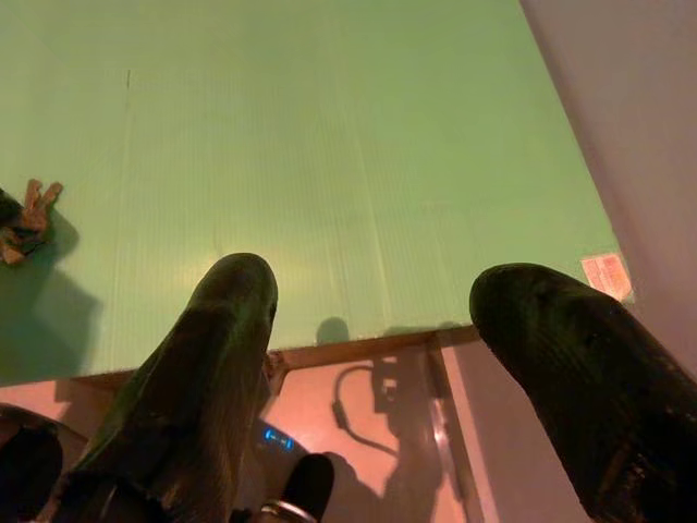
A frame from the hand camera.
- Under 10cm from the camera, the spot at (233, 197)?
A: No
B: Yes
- A: No
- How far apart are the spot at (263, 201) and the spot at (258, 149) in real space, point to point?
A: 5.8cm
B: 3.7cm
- B: 3.7cm
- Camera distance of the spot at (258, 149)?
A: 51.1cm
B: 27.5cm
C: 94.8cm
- B: 27.5cm
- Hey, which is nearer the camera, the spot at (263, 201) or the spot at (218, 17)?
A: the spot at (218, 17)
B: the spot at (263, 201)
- B: the spot at (263, 201)
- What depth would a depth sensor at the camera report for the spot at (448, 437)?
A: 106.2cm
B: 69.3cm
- B: 69.3cm
